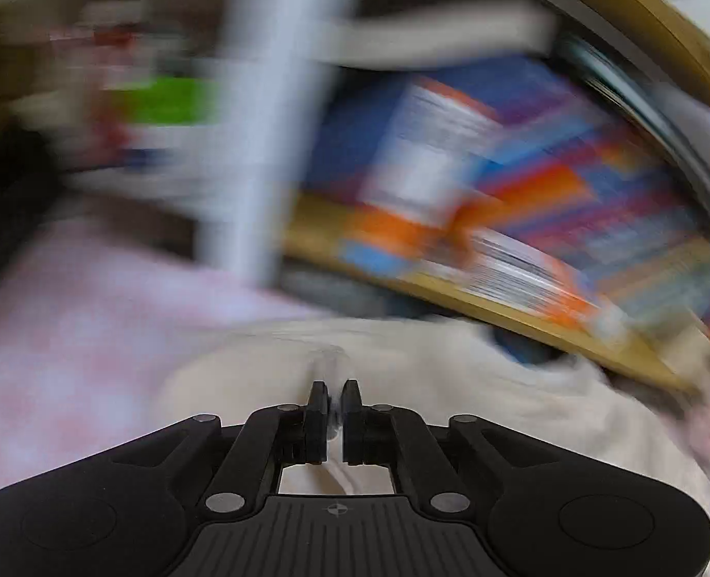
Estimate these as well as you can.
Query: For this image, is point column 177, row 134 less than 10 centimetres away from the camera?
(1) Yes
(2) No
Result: 2
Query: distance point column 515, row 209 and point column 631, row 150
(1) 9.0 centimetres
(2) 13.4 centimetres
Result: 2
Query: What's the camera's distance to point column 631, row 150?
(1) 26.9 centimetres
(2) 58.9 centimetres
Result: 1
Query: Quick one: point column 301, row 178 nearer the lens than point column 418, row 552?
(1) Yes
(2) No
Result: 2
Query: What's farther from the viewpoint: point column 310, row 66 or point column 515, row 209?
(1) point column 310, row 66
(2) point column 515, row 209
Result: 2
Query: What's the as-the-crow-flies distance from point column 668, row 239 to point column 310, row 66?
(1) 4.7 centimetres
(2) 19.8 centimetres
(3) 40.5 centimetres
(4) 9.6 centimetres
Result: 3
